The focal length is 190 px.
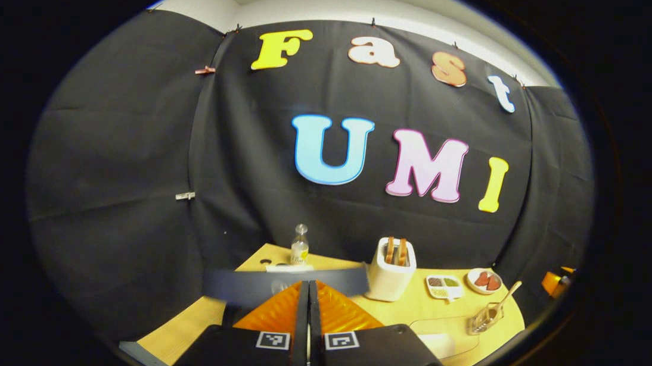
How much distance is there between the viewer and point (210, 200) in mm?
748

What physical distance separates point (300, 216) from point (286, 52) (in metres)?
0.87

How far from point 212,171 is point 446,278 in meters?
1.14

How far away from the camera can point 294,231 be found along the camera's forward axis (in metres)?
0.74

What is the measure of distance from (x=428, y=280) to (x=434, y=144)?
0.60m

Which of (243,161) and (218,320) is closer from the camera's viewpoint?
(218,320)

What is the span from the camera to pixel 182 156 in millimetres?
667

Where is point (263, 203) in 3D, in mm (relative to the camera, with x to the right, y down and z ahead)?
(-255, 93, 745)

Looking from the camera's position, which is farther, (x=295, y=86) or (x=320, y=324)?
(x=295, y=86)

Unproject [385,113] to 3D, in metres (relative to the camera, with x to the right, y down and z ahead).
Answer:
(0.243, -0.317, 0.691)

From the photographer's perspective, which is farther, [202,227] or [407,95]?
[202,227]

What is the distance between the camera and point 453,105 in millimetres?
636

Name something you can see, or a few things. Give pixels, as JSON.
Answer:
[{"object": "lid", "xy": [285, 282]}]

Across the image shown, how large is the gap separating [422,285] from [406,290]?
0.08 metres

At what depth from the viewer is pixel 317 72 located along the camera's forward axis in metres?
0.70

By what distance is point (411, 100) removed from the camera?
67.0 cm

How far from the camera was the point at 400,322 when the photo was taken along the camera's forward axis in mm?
365

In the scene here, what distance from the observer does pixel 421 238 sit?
69.9cm
